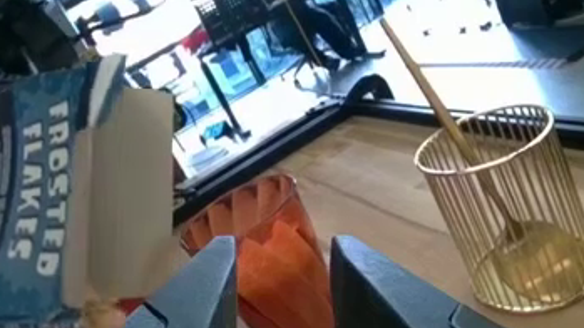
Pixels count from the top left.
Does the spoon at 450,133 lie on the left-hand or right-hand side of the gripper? right
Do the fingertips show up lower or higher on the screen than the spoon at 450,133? lower
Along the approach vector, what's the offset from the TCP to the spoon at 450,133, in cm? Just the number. 23.7
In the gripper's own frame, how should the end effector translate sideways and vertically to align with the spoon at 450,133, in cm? 12.7 right and 4.0 down
